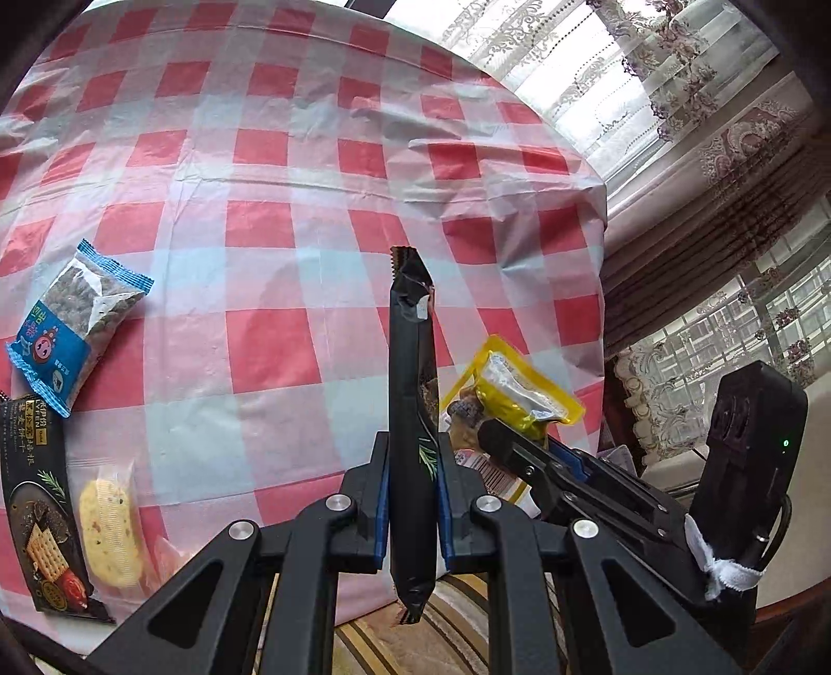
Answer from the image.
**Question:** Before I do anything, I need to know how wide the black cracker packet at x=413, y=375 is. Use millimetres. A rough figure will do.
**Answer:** 15 mm

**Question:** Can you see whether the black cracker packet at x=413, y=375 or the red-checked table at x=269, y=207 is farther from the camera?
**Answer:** the red-checked table

